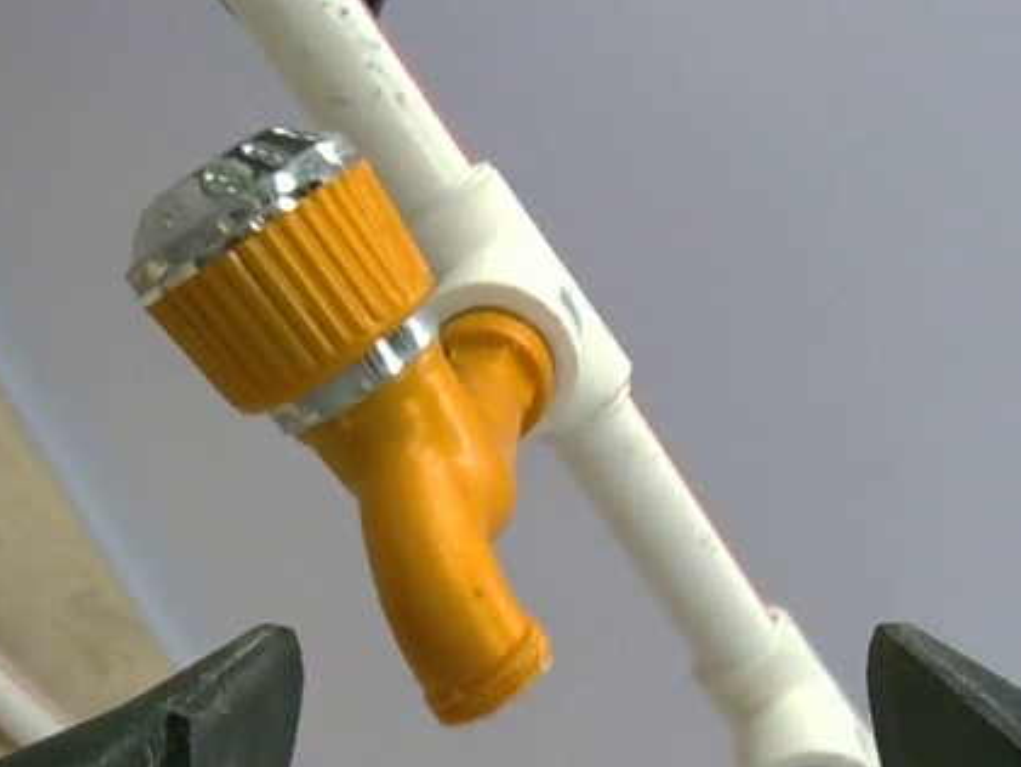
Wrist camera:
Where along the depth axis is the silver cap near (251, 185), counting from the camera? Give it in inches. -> About 5.5 inches.
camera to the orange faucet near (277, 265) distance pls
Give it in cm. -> About 14.2 centimeters.
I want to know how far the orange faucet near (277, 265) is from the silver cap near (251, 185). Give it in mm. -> About 11 millimeters.
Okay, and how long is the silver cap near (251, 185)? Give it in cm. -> About 3.3 centimeters.
